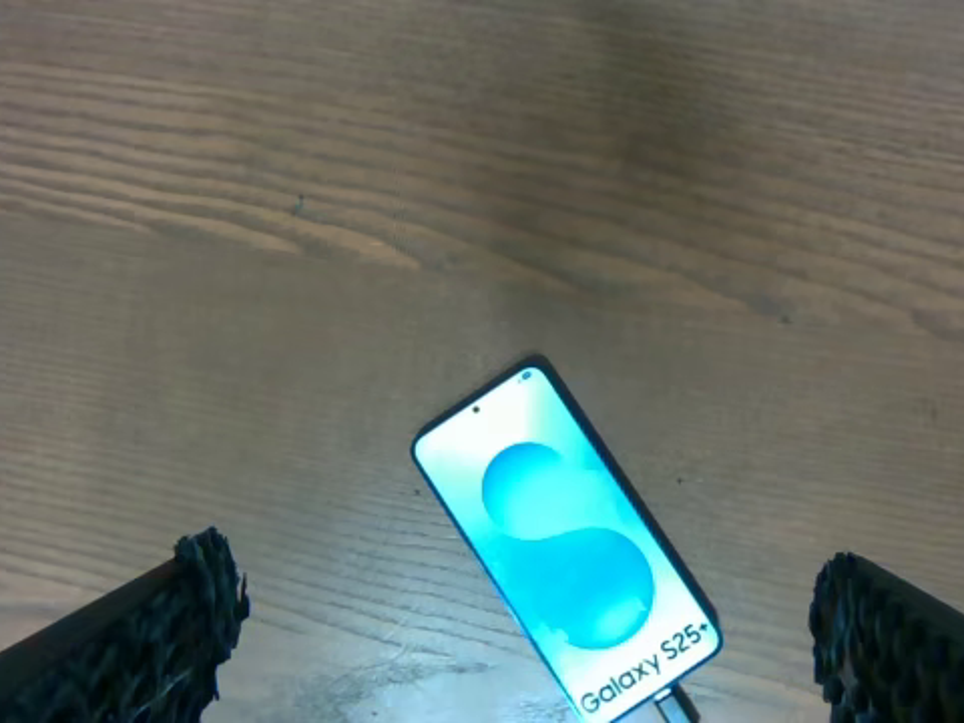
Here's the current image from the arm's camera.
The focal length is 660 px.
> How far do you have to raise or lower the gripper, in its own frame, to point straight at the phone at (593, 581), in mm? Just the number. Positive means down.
147
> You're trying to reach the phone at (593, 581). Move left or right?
right
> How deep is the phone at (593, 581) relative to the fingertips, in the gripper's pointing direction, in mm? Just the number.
152
